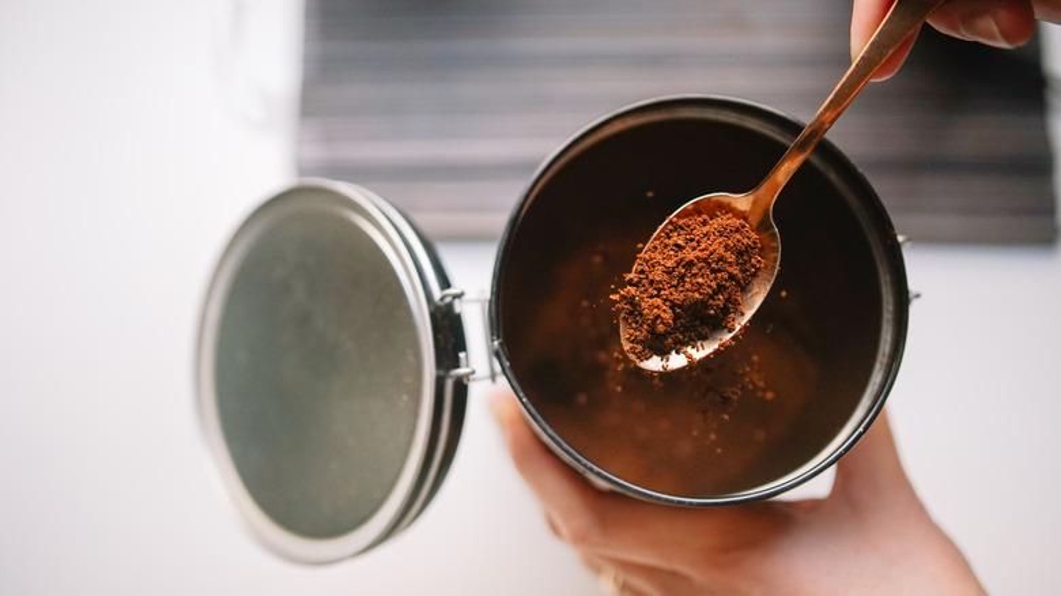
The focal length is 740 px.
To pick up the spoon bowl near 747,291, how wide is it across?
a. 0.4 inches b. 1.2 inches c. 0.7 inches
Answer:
b.
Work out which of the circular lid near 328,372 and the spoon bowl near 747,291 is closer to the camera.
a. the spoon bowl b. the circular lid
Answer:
a.
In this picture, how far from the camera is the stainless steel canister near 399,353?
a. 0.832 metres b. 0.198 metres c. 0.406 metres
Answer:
b.
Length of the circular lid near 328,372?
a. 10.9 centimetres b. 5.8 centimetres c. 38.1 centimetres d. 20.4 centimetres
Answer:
a.
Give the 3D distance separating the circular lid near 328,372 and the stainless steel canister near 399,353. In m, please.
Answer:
0.028 metres.
